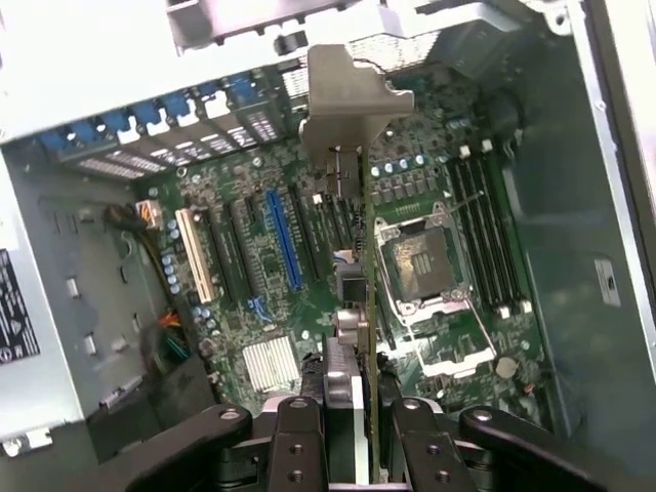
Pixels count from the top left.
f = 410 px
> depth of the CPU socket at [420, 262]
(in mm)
roughly 370 millimetres
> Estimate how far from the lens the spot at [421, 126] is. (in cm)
roughly 36.5 centimetres
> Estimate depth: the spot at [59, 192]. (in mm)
roughly 266 millimetres
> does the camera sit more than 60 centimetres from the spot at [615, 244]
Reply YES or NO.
NO
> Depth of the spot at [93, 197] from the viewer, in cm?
roughly 30.4 centimetres
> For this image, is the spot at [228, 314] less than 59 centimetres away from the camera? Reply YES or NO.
YES
